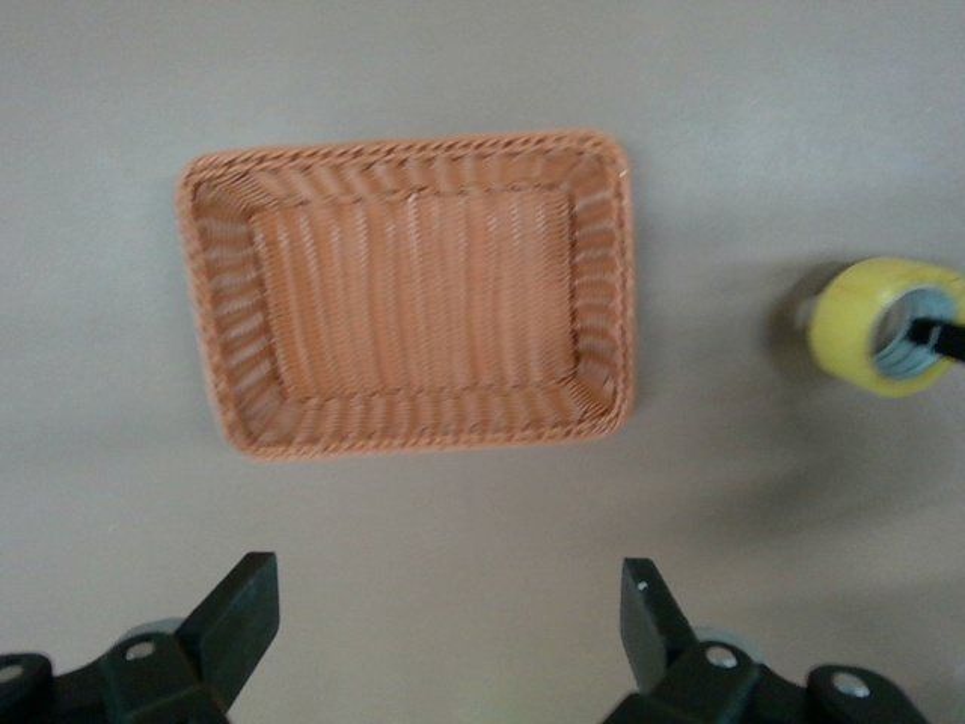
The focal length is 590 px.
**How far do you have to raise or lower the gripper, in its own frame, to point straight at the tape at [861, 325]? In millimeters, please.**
70 up

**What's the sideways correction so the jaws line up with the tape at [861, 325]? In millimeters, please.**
311 right

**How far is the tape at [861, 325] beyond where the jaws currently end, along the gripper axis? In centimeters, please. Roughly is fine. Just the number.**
31

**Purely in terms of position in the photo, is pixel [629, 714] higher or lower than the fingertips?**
lower

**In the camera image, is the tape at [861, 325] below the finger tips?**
no

